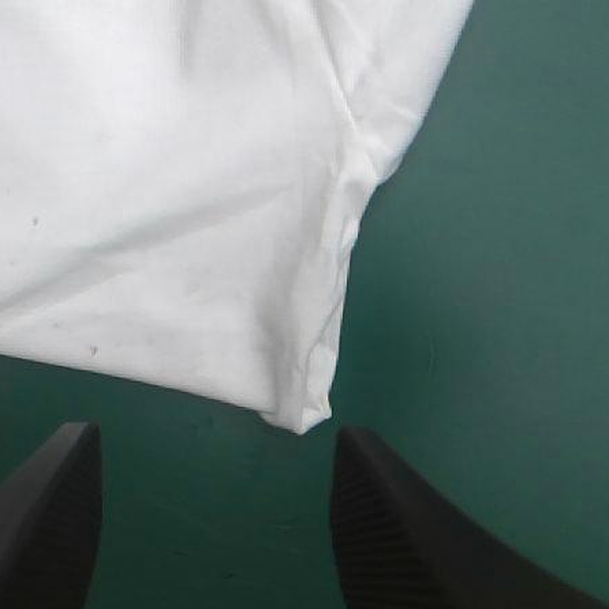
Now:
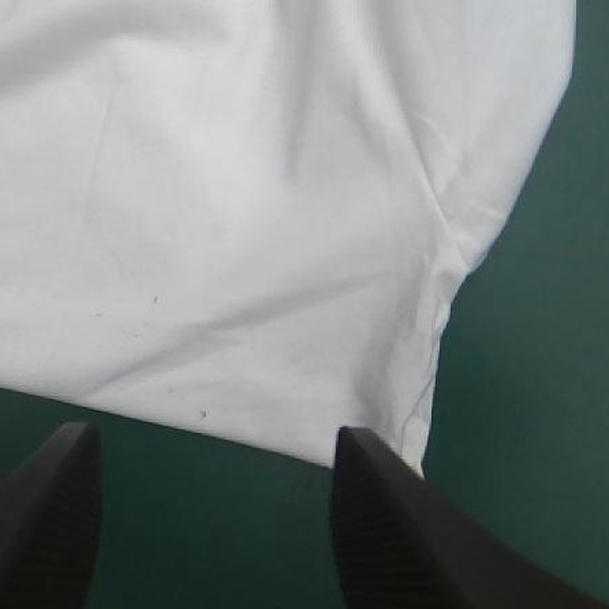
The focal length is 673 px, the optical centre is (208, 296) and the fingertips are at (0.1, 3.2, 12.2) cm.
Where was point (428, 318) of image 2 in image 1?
[334, 235]
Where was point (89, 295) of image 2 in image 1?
out of view
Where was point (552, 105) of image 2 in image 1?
out of view
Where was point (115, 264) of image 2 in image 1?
out of view
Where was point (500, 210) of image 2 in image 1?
[414, 110]
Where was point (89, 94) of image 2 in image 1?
out of view
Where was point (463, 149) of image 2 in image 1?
[375, 38]
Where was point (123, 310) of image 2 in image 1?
out of view
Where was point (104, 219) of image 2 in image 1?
out of view
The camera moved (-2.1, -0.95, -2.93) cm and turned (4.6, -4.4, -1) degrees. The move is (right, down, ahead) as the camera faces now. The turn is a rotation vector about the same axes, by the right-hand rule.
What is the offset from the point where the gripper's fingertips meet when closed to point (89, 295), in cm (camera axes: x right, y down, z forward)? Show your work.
In image 1: out of view, so can't triangulate
Depth ≈ 28.2 cm
Right of the camera = (x - centre x) · depth / focal length = (89 - 208) · 28.2 / 673 = -5.0 cm
Down from the camera = (y - centre y) · depth / focal length = (295 - 296) · 28.2 / 673 = 0.0 cm
From the fingertips = (right, down, depth) - fingertips = (-5.0, 0.0, 28.2) - (0.1, 3.2, 12.2) = (-5.1, -3.2, 16.0) cm
Between the fingers? no
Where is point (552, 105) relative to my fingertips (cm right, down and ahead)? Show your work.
In image 1: out of view, so can't triangulate
Depth ≈ 23.0 cm
Right of the camera ≈ 11.6 cm
Down from the camera ≈ -6.4 cm
From the fingertips = (right, down, depth) - fingertips = (11.6, -6.4, 23.0) - (0.1, 3.2, 12.2) = (11.5, -9.6, 10.8) cm
Between the fingers? no
